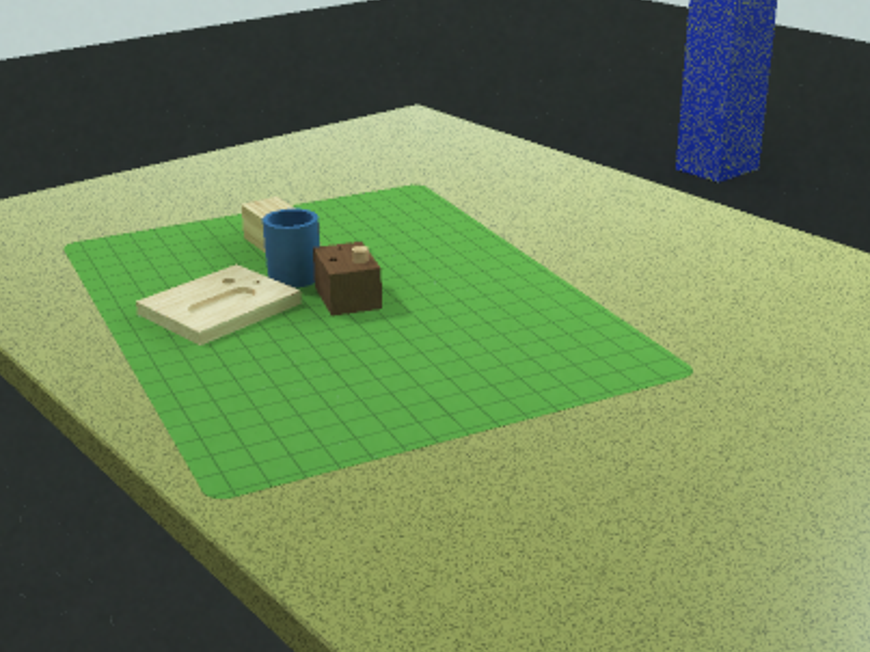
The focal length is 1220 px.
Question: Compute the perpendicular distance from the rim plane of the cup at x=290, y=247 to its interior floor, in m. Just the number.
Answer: 0.055

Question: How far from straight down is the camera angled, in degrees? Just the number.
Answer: 64

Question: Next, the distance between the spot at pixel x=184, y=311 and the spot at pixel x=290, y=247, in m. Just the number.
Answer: 0.111

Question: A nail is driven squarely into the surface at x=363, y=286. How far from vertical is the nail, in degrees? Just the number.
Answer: 90

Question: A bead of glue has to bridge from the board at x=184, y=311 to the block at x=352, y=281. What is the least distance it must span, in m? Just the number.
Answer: 0.019

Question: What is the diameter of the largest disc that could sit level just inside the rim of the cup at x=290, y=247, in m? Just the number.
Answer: 0.040

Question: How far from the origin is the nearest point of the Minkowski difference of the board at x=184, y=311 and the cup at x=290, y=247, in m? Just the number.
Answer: 0.009

